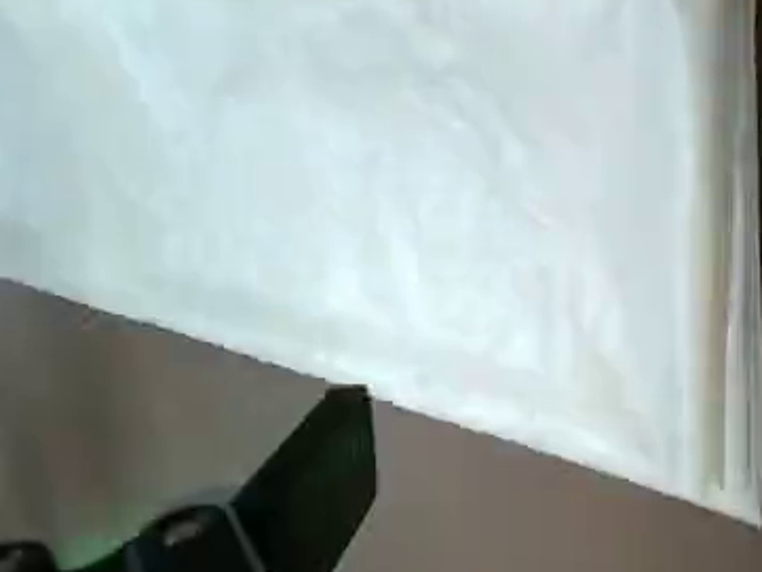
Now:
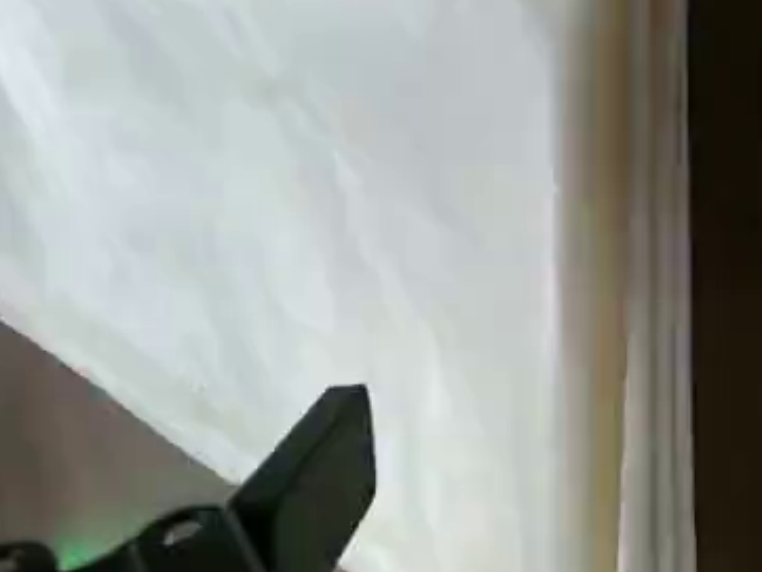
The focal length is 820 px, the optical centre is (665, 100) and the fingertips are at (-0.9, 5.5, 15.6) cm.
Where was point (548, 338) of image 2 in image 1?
[681, 230]
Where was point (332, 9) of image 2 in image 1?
[508, 12]
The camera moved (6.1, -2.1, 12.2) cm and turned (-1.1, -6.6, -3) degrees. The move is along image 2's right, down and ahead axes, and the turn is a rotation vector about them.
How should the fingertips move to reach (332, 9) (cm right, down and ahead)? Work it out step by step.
Match in image 1: (508, 12)
Lens distortion: small
With the camera's turn undone = (508, 12) rotated by (1.1, 6.6, 3) degrees = (609, -8)
Parallax in x = 609 − 332 = 277 px
Pixels from centre = 609 − 665 = -56 px
Depth = (focal length × move right − pixels from centre × move ahead) / parallax = (820 × 6.1 − (-56) × 12.2) / 277 = (5002 − (-683.2)) / 277 = 5685.2 / 277 = 20.5 cm
Right of the camera = (x − centre x) × depth / focal length = (332 − 665) × 20.5 / 820 = -8.3 cm
Down from the camera = (y − centre y) × depth / focal length = (9 − 100) × 20.5 / 820 = -2.3 cm
Offset = (right, down, depth) − fingertips = (-8.3, -2.3, 20.5) − (-0.9, 5.5, 15.6) = (-7.4, -7.8, 4.9) cm
Between the fingers? no
